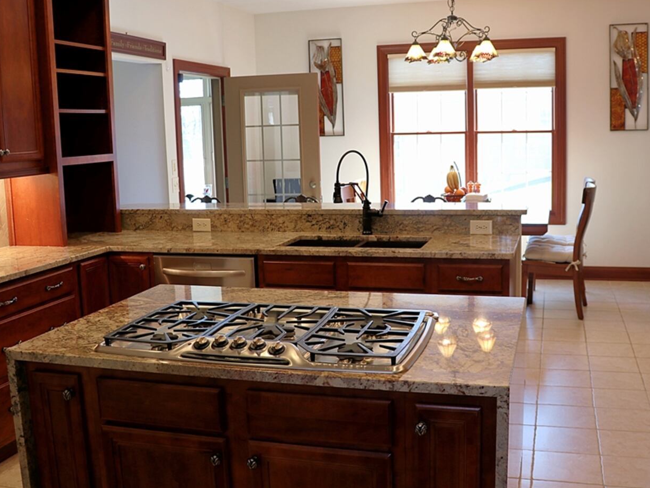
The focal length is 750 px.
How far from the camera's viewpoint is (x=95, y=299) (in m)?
4.10

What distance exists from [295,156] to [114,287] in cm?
301

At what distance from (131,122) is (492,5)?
3.59 metres

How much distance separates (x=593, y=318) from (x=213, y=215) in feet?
10.0

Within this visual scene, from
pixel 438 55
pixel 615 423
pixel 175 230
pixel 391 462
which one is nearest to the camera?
pixel 391 462

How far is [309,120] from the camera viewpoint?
22.2 ft

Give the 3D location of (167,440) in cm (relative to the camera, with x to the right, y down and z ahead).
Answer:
(-44, 55, 210)

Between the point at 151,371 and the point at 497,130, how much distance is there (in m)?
5.93

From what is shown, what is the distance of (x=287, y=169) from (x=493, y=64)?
7.37ft

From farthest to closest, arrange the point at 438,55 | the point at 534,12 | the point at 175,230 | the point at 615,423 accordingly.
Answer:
the point at 534,12, the point at 438,55, the point at 175,230, the point at 615,423

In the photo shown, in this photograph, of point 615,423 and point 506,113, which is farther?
point 506,113

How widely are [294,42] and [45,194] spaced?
13.4 feet

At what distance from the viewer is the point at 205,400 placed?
2.04 metres

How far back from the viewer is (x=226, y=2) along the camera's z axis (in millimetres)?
7059

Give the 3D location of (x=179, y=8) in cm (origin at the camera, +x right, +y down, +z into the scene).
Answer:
(-122, -198, 627)

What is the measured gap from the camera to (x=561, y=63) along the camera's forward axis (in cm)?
706

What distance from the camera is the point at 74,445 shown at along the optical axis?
221 cm

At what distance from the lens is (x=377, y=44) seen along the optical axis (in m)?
7.48

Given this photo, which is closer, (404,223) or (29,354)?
(29,354)

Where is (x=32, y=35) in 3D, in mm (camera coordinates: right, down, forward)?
(-1558, -1106, 3955)

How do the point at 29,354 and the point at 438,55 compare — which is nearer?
the point at 29,354

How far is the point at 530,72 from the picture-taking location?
7.14m

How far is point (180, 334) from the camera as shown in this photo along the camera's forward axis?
2174mm
